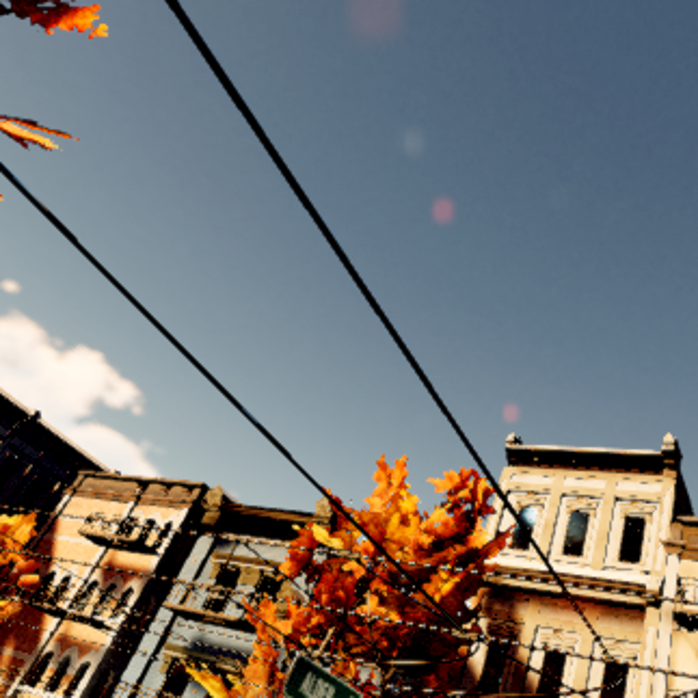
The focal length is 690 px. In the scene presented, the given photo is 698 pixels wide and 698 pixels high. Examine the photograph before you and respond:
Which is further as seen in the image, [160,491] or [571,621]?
[160,491]

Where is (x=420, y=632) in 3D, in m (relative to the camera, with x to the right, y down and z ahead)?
(1.76, 6.25, 15.49)

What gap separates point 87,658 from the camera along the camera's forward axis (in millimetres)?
25384

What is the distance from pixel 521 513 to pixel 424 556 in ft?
15.3

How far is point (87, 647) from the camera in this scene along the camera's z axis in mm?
25754

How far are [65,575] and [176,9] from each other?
29.9 m

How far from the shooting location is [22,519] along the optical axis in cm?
2410

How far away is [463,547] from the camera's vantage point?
52.2 feet

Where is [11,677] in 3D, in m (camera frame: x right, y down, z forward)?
(-10.88, 11.07, 26.60)

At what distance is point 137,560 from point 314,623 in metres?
13.4

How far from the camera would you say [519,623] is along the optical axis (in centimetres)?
1841

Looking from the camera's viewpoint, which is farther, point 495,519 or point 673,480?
point 495,519

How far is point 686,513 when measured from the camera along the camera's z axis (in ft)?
64.6

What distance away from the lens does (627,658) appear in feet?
53.7

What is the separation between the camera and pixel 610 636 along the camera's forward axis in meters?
16.8

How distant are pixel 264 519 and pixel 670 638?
1374 cm

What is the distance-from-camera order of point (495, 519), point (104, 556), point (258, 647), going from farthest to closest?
point (104, 556) → point (495, 519) → point (258, 647)

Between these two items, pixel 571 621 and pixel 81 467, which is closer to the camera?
pixel 571 621

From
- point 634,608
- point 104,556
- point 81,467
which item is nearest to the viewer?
point 634,608

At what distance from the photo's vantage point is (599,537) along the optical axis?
18.3m

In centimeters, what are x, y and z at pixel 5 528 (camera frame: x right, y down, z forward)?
(-981, 531, 2337)

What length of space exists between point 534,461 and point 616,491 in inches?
117

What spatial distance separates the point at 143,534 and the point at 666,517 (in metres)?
19.4
